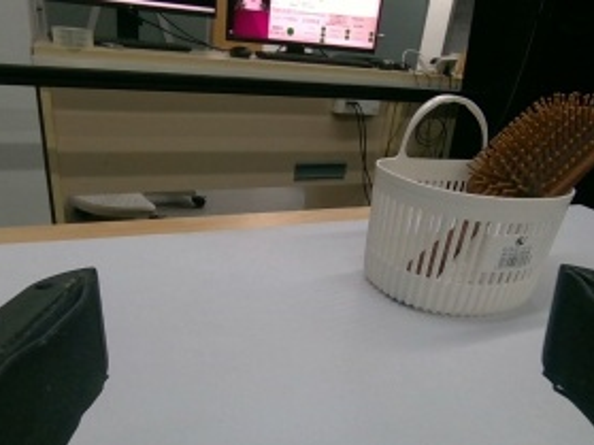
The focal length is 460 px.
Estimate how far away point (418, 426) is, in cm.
25.5
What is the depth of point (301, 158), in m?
1.645
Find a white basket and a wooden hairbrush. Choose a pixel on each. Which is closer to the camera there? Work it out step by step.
White basket: pixel (458, 243), depth ~ 33.6 cm
Wooden hairbrush: pixel (539, 156), depth ~ 37.7 cm
Comparison: 33.6 < 37.7
Answer: white basket
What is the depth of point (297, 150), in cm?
162.1
